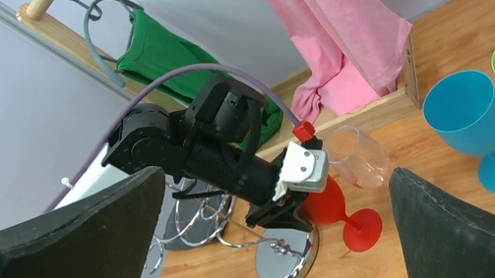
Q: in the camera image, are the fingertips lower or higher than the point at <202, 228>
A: In the camera image, the fingertips appear higher than the point at <202, 228>.
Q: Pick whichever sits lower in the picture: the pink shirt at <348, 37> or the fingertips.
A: In the picture, the fingertips appear lower than the pink shirt at <348, 37>.
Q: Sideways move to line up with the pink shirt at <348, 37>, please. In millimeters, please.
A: Best guess: 83 mm right.
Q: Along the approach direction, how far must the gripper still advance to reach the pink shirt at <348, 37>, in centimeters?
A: About 34.9 cm along the axis.
